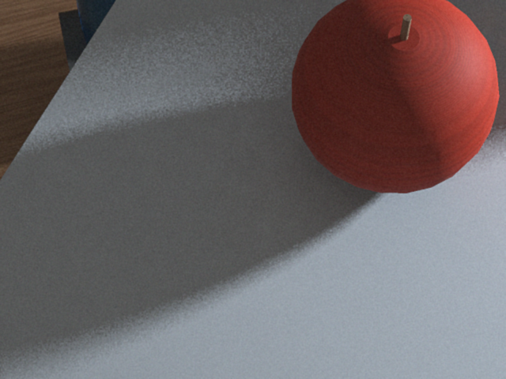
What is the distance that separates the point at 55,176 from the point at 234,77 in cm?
7.2

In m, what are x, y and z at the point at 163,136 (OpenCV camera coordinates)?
(-0.031, -0.018, 0.442)

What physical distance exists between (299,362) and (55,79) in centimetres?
84.7

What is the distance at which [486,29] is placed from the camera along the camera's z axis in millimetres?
462

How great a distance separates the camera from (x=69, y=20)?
1.065 meters

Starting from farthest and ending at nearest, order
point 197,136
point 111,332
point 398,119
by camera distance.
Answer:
point 197,136, point 111,332, point 398,119

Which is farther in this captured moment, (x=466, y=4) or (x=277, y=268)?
(x=466, y=4)

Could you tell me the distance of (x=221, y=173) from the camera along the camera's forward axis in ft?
1.427

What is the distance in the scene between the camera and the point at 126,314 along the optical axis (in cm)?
41.1

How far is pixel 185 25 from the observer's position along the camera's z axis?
0.463 m

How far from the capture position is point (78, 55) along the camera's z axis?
3.436 feet

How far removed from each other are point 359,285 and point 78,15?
2.299 feet

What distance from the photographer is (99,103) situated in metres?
0.448

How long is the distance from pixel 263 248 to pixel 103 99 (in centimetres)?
8.0

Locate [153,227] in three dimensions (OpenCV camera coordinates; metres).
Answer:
(-0.033, 0.012, 0.426)

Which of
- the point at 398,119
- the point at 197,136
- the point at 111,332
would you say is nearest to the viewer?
the point at 398,119

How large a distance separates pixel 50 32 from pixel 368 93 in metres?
0.891

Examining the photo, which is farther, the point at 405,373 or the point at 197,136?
the point at 197,136

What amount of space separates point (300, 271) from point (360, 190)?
3.6cm

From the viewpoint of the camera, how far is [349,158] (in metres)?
0.396

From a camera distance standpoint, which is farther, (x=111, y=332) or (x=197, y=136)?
(x=197, y=136)

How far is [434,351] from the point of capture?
40.5 centimetres

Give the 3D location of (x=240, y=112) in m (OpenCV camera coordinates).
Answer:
(-0.004, -0.027, 0.446)
